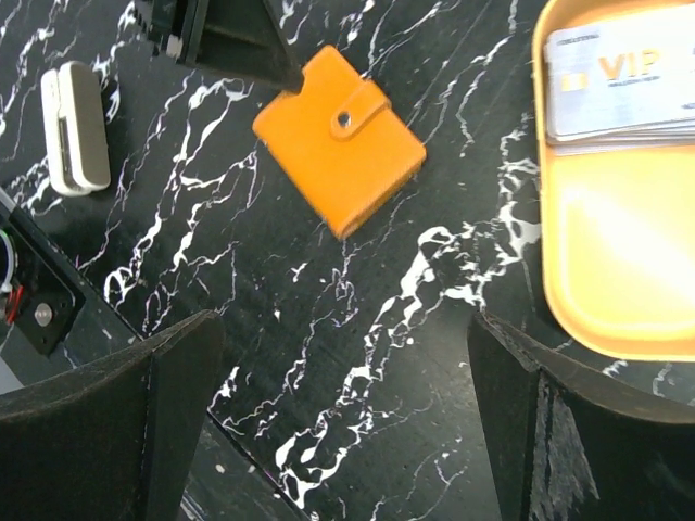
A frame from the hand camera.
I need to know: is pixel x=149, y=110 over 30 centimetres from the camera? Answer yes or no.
Yes.

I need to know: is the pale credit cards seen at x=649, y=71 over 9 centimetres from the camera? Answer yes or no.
Yes.

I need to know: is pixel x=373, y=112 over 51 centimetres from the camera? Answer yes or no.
No.

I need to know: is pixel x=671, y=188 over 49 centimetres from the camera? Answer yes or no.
No.

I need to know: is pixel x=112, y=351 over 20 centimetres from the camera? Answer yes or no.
Yes.

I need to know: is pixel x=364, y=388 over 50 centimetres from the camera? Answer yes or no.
No.

